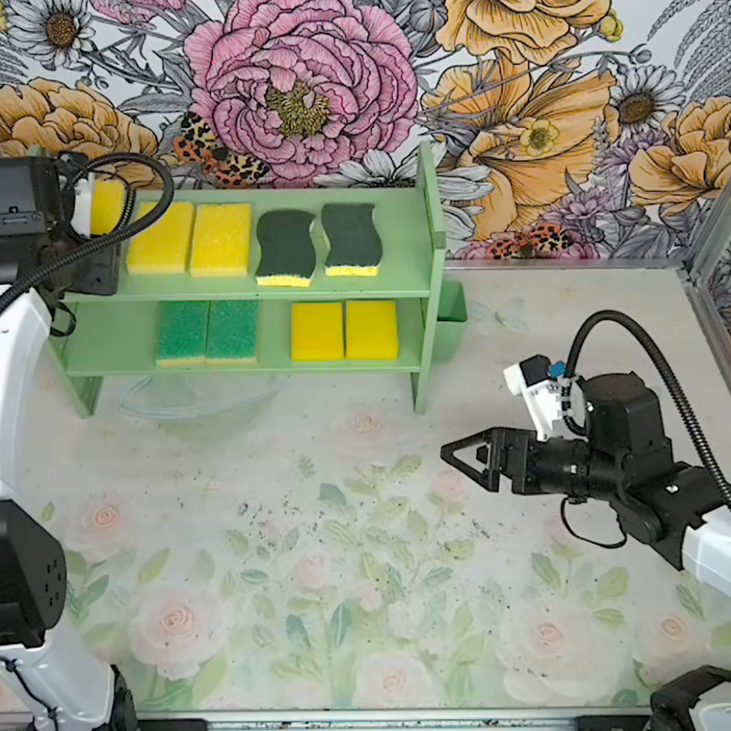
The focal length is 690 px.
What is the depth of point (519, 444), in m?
0.709
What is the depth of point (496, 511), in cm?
94.8
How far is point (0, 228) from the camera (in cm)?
61.1
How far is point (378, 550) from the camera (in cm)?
91.0
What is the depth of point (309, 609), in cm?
85.7
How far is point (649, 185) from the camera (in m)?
1.170
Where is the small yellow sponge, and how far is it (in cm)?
(316, 326), 96.0 cm
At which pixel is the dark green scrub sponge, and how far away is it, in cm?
(354, 251), 84.6 cm
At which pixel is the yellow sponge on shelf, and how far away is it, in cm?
(371, 326), 96.2 cm
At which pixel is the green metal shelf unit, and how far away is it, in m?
(225, 283), 0.834 m
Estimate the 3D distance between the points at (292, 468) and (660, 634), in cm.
50.8
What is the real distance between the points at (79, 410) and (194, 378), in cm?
17.4
